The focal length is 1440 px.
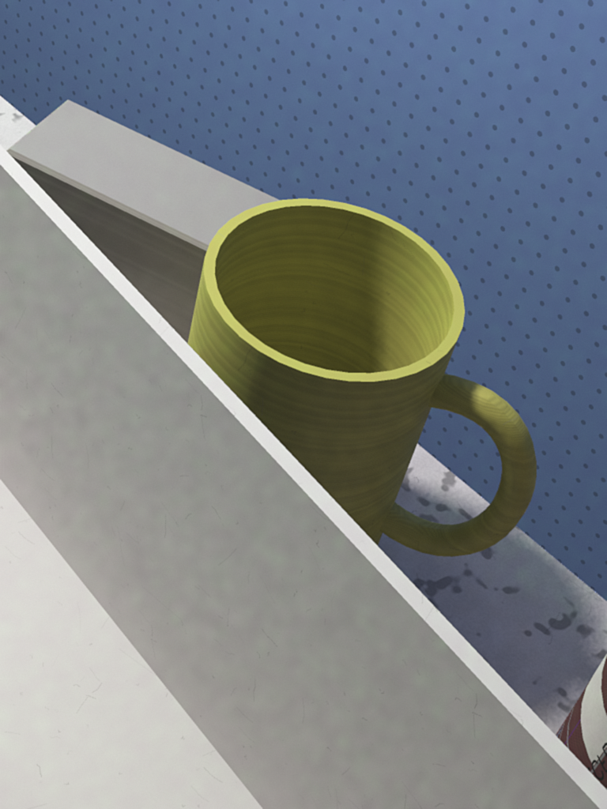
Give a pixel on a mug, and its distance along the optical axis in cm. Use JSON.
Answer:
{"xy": [352, 321], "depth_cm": 44.6}

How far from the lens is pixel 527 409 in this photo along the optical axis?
2.098 feet

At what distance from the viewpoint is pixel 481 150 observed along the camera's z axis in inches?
23.33

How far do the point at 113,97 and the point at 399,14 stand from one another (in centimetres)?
21.1

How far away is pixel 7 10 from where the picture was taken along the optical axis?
782 millimetres

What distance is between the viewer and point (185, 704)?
40.6cm

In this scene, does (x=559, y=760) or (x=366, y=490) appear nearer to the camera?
(x=559, y=760)

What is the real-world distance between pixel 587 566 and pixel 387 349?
0.835ft

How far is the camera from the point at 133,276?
481mm

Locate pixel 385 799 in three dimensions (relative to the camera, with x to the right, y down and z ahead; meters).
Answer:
(0.019, 0.093, 0.339)

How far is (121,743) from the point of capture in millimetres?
397

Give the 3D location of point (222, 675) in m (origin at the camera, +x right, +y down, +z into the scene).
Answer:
(-0.021, 0.072, 0.382)

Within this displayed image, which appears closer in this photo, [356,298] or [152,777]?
[152,777]

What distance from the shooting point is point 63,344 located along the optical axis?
0.382 meters

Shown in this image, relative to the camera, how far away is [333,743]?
349mm

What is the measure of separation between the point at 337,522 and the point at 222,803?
11.7cm

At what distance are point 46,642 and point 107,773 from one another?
4.5 cm
